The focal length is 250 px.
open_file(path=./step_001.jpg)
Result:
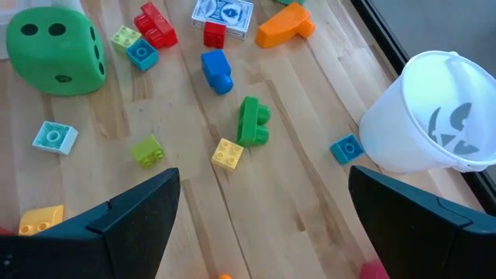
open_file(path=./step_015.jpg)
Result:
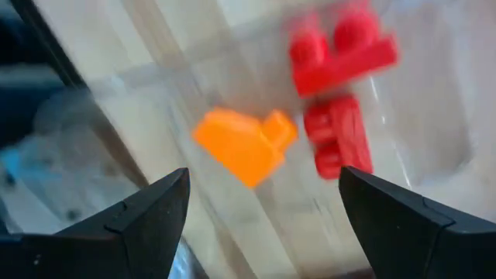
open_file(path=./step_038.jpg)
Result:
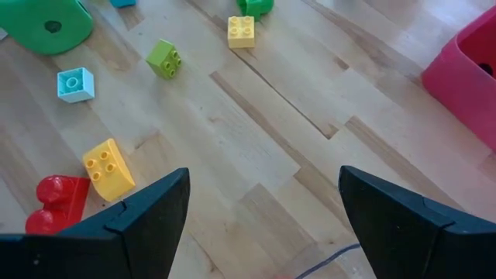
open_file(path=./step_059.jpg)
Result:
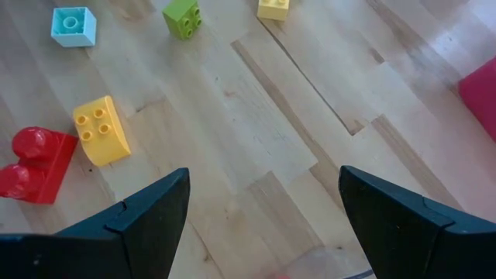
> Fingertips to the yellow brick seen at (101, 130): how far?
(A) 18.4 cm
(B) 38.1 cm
A
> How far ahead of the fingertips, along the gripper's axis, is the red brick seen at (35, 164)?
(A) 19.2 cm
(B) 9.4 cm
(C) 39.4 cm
B
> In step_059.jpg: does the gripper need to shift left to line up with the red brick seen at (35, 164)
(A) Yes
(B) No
A
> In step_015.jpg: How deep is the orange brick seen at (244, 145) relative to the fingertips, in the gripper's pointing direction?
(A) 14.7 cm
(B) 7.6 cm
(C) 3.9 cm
B
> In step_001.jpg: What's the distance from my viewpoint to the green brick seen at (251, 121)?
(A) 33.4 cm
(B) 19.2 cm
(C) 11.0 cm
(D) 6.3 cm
A
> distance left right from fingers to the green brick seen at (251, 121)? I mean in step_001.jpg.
left: 0.7 cm
